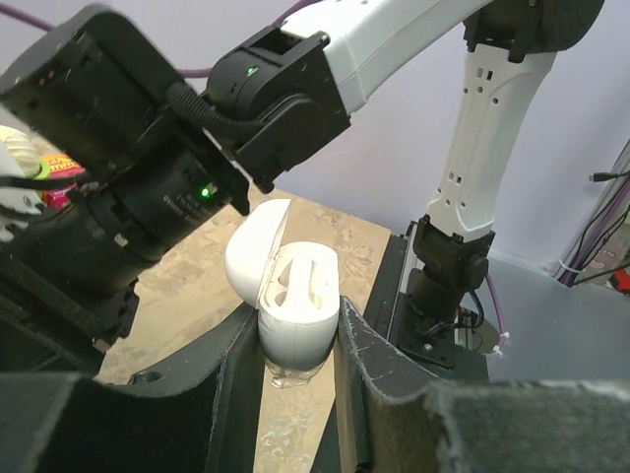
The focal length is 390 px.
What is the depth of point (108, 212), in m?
0.206
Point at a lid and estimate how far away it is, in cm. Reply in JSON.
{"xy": [254, 241], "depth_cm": 11.7}
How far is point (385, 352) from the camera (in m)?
0.089
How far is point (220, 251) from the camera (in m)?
0.554
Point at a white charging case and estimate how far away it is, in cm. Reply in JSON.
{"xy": [289, 281], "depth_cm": 11.9}
